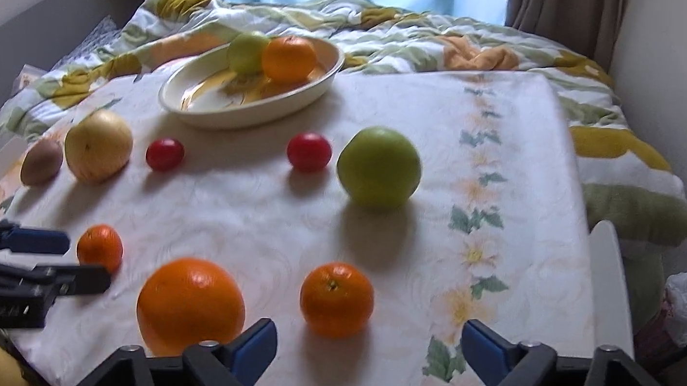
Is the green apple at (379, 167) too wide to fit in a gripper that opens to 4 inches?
Nope
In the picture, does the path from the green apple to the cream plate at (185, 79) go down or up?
Up
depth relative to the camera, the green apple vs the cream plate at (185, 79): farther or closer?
Closer
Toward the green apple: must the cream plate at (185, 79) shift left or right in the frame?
Right
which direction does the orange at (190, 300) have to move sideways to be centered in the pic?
Right
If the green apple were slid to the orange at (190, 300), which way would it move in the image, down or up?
Down
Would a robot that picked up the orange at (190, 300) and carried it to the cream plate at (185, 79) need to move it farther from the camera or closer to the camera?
Farther
